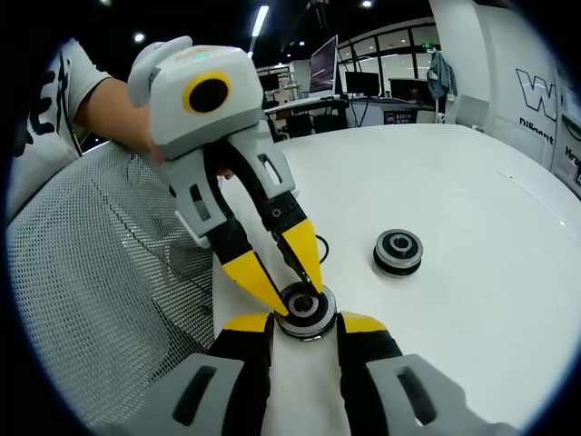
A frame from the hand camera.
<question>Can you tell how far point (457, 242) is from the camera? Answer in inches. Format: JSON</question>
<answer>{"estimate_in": 5.8}</answer>
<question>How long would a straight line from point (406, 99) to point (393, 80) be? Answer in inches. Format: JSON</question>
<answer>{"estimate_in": 41.4}</answer>
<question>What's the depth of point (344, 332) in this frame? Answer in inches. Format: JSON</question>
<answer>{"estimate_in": 3.3}</answer>
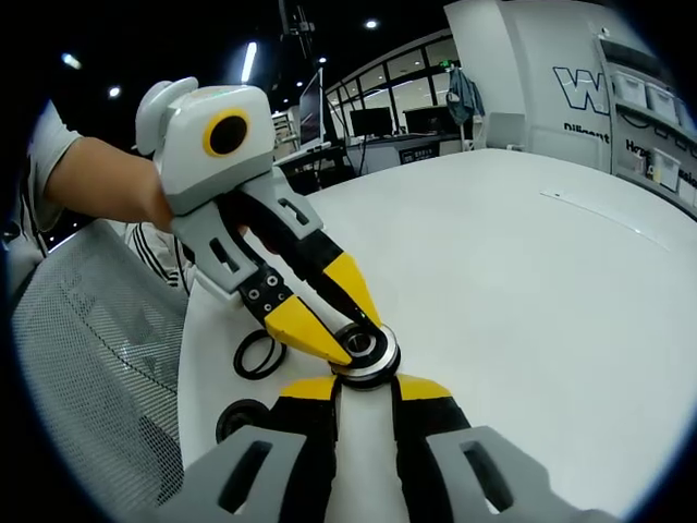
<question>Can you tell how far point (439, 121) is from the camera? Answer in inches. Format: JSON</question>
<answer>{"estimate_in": 78.9}</answer>
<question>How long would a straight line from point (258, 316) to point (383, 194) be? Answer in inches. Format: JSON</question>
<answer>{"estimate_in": 14.9}</answer>
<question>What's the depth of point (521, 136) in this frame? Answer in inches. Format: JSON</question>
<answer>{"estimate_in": 57.6}</answer>
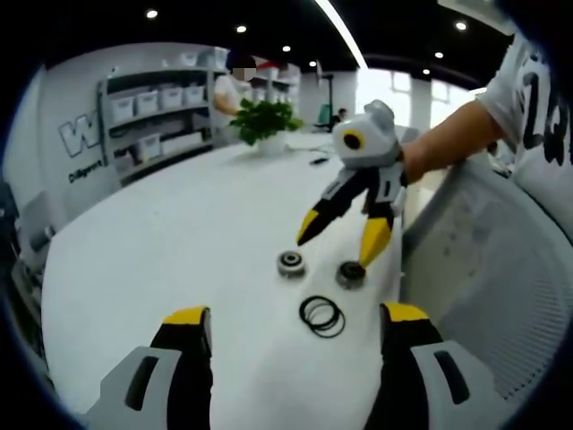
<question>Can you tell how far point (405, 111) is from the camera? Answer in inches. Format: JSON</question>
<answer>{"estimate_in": 148.2}</answer>
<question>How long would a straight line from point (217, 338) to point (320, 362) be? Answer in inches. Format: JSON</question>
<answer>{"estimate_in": 4.6}</answer>
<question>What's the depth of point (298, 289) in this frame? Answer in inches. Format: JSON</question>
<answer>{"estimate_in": 9.4}</answer>
